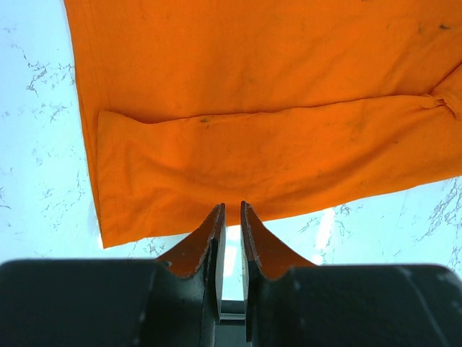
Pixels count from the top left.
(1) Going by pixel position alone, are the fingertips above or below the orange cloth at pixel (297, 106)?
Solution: Below
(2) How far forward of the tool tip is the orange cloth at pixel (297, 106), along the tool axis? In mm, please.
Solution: 167 millimetres
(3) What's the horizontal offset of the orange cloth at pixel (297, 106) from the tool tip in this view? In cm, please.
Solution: Right by 6.9 centimetres
